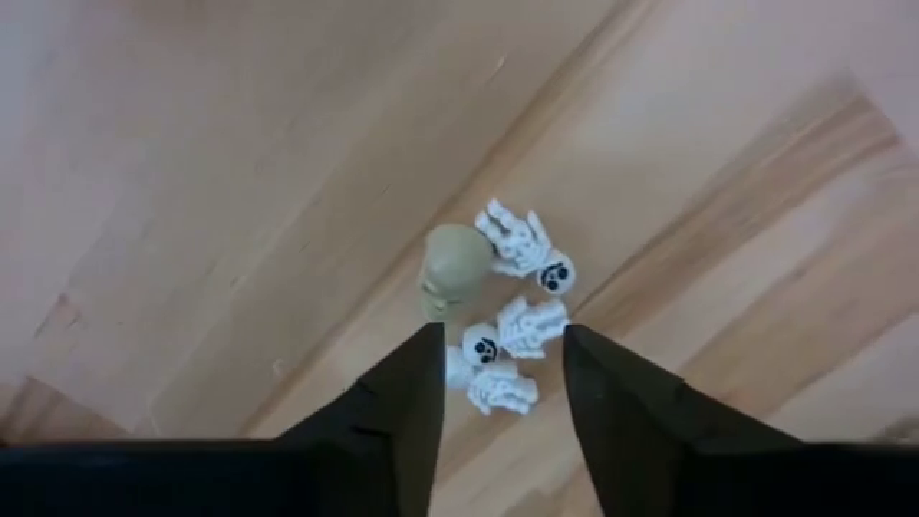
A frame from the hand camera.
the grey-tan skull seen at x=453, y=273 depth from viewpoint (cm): 12.6
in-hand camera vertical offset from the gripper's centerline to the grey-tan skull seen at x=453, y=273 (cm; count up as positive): +1.0
